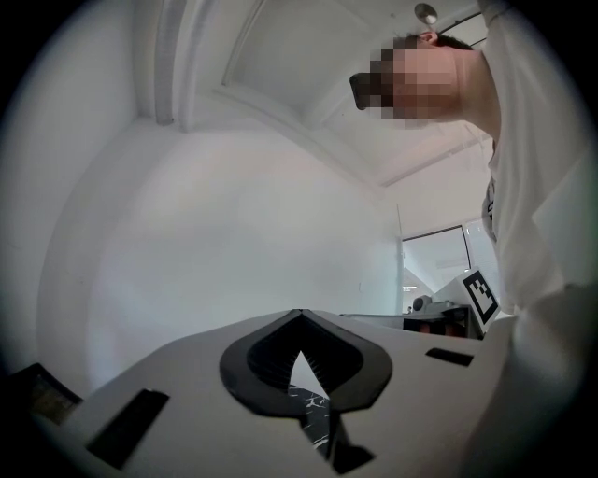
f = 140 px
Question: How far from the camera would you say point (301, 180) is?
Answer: 1.120 m

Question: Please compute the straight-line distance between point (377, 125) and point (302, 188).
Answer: 1.621 m

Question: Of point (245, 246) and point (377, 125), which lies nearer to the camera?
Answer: Point (245, 246)

